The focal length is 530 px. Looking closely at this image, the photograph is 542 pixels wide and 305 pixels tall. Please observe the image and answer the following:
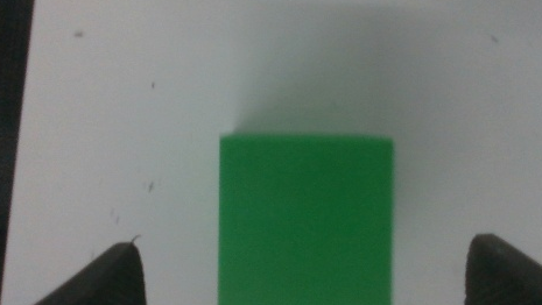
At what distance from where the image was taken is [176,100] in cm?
19.8

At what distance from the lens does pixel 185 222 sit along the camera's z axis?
20.0cm

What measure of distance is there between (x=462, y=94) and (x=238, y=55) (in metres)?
0.09

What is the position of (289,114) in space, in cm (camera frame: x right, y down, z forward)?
(0.7, -1.4, 19.8)

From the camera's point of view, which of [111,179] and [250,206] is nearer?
[250,206]

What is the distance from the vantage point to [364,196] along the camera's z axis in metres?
0.15

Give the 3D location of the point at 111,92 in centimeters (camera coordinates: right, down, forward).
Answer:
(-5.9, -2.2, 19.8)

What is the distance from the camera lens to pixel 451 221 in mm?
200

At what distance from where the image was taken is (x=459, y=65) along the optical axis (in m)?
0.20

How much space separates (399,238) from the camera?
20.0cm

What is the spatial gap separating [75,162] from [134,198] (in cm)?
2.5

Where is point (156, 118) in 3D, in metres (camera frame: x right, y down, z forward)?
(-0.042, -0.013, 0.198)

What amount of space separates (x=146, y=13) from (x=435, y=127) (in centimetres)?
11.6

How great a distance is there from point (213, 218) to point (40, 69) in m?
0.08

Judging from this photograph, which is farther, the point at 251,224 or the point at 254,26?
the point at 254,26

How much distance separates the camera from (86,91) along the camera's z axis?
0.20m

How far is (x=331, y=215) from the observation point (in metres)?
0.15

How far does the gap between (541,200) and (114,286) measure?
6.49 inches

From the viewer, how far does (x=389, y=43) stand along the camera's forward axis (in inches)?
7.79

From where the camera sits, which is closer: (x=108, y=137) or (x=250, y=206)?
(x=250, y=206)

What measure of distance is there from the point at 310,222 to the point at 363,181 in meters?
0.02
